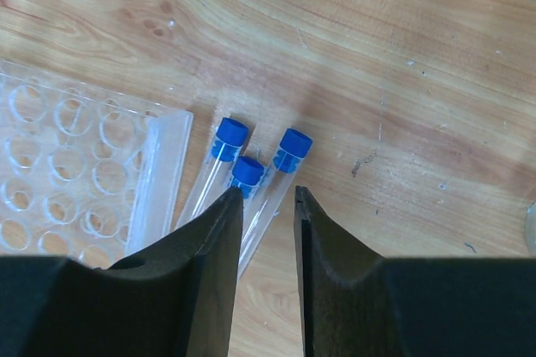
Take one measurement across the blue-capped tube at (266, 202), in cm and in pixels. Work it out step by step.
Real size ≈ 1.3 cm
Endpoints: (253, 195), (277, 209)
Size in the image = sqrt((277 - 253)^2 + (209 - 195)^2) = 28 px
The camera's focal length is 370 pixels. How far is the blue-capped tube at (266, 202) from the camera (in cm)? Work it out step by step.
Distance = focal length * real size / size in the image = 370 * 1.3 / 28 = 17.2 cm
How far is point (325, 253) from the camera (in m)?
0.080
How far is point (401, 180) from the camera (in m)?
0.166
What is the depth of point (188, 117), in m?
0.169
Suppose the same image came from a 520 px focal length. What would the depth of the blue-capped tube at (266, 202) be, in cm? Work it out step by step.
Distance = focal length * real size / size in the image = 520 * 1.3 / 28 = 24.1 cm
